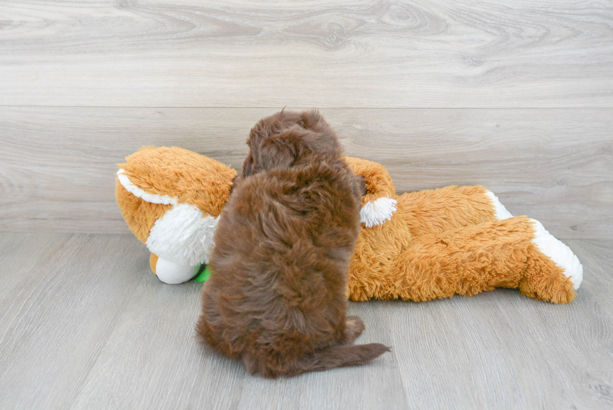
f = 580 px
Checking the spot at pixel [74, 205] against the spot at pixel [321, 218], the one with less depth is the spot at pixel [321, 218].
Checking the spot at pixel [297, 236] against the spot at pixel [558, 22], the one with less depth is the spot at pixel [297, 236].
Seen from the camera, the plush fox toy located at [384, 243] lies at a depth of 61.9 centimetres.
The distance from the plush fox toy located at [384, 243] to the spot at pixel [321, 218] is 13.3 centimetres.
